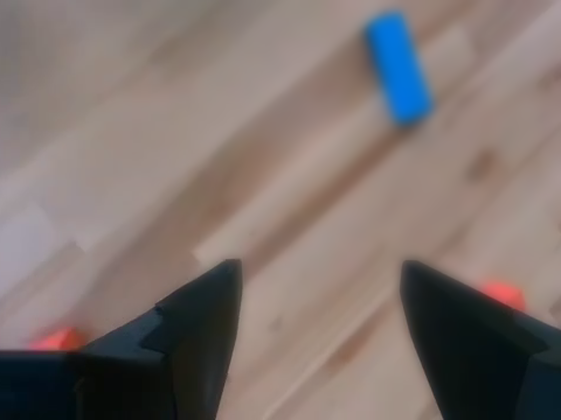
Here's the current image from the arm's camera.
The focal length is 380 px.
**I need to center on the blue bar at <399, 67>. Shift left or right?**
right

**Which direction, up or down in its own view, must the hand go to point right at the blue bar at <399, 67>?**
up

